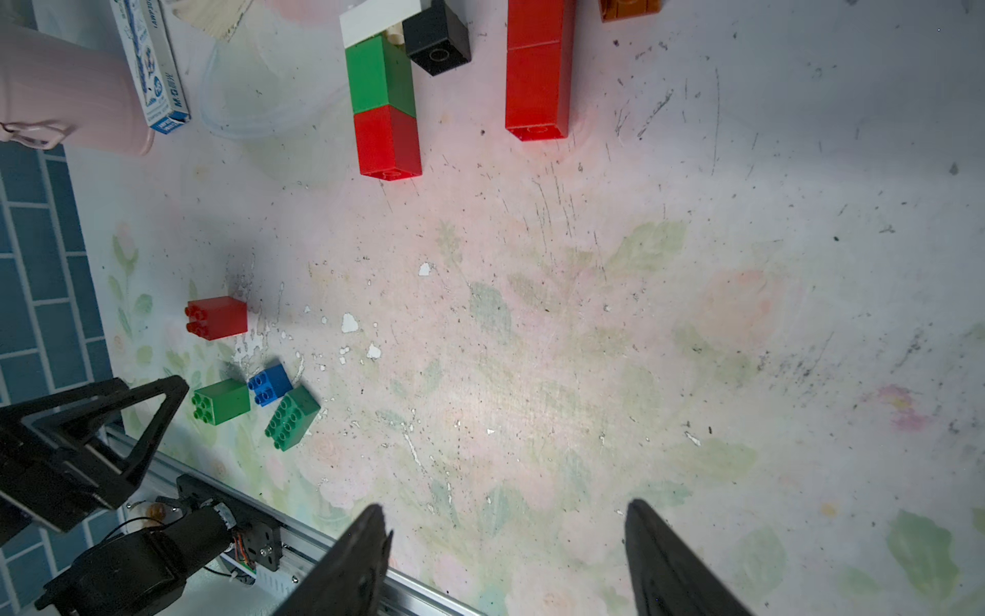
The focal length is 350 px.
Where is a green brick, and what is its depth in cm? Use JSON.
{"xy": [381, 82], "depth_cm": 23.5}
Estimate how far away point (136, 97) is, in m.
0.363
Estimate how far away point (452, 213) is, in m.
0.269
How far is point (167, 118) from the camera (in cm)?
35.1
